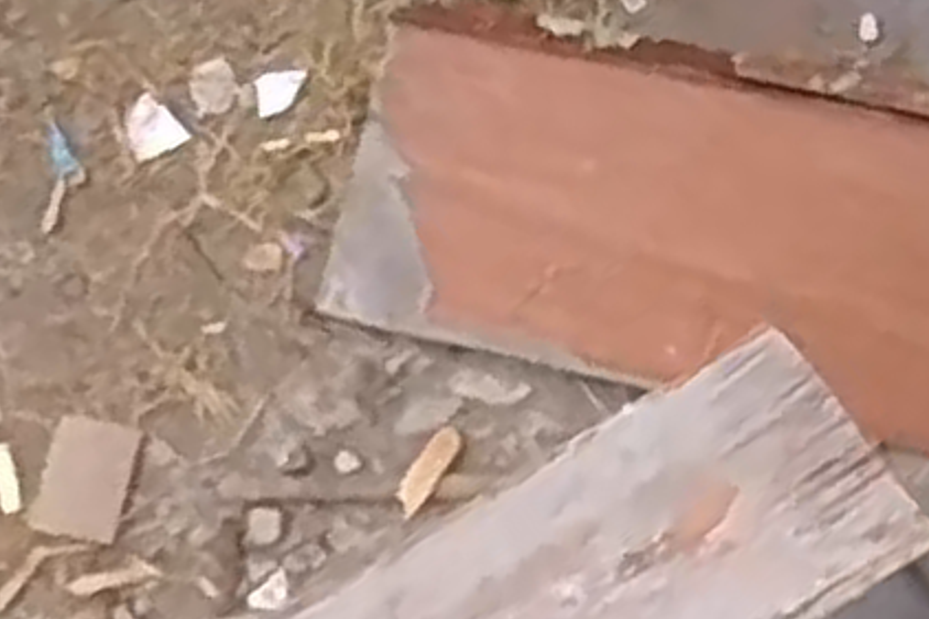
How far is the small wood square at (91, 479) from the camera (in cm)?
133.6
